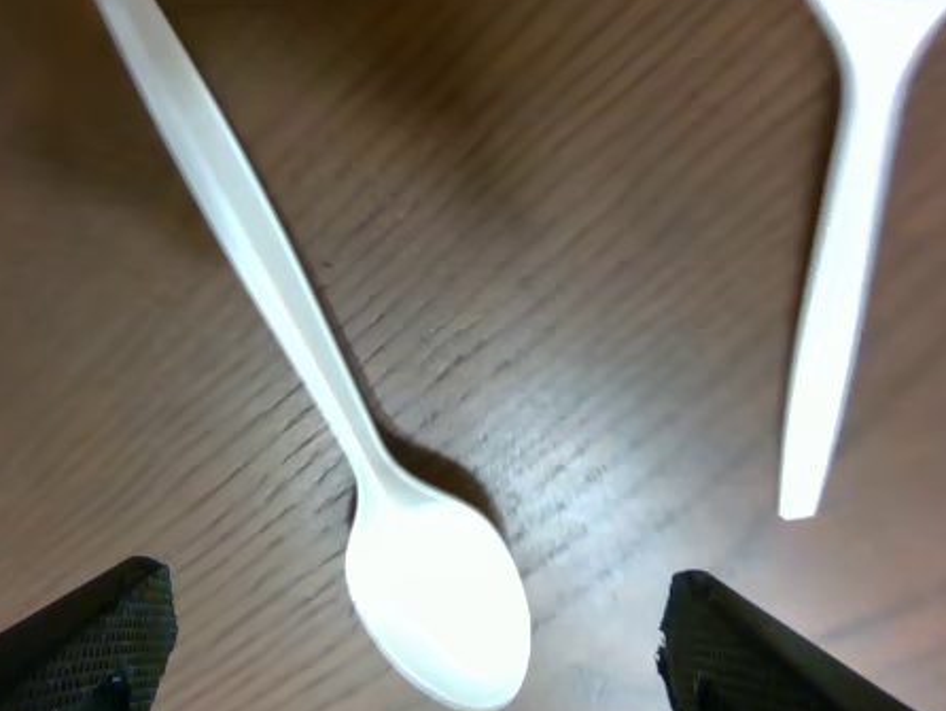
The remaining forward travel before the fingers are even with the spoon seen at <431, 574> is 52 mm.
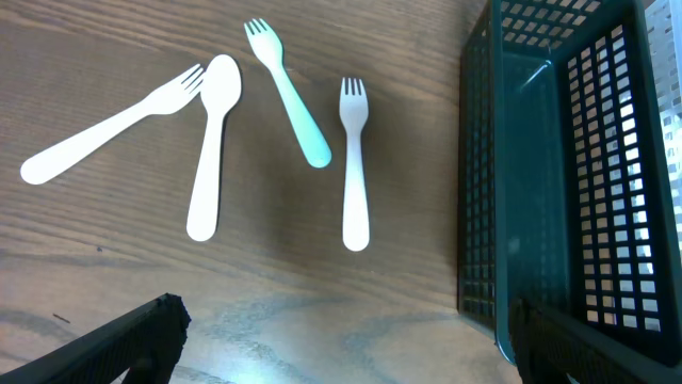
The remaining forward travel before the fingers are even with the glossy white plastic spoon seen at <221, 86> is 243 mm.
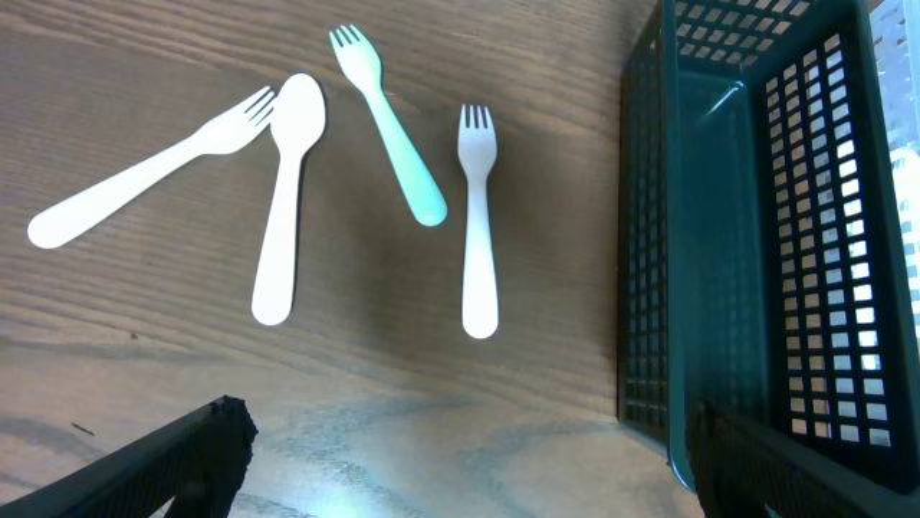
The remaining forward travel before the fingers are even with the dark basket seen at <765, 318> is 191 mm.
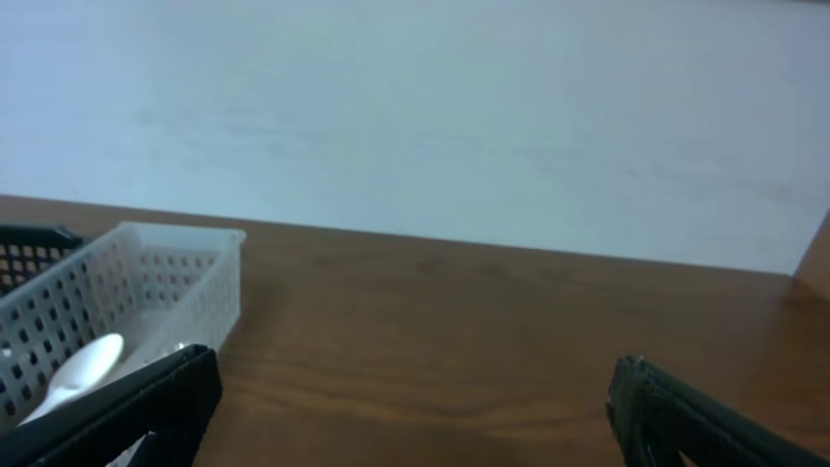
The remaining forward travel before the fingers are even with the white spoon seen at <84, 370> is 177 mm.
